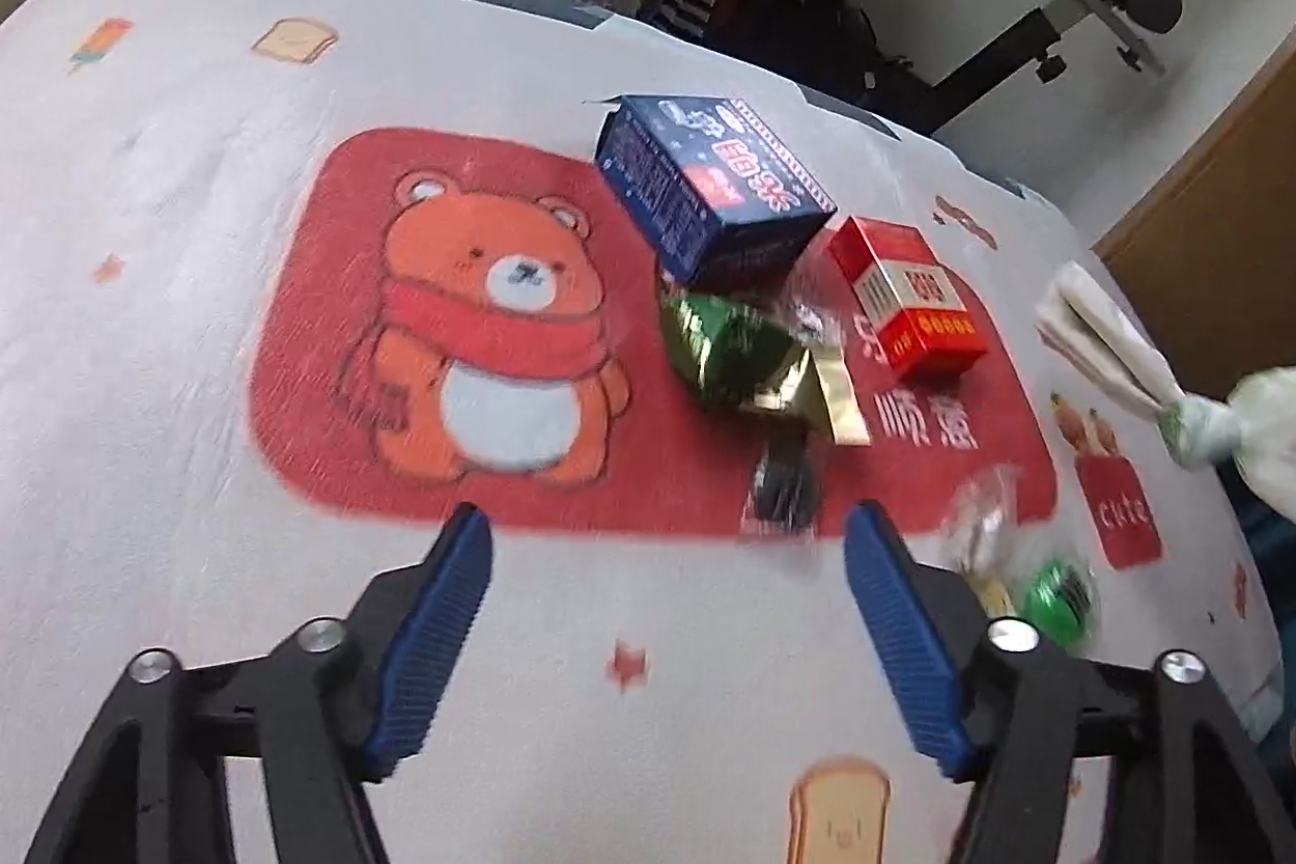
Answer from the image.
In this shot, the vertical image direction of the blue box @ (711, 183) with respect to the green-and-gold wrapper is up.
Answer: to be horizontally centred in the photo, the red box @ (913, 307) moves left.
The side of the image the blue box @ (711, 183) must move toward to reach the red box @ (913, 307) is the right.
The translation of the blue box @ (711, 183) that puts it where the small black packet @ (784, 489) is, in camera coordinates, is 0.025 m right, 0.119 m down and 0.025 m back.
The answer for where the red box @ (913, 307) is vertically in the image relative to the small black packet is up.
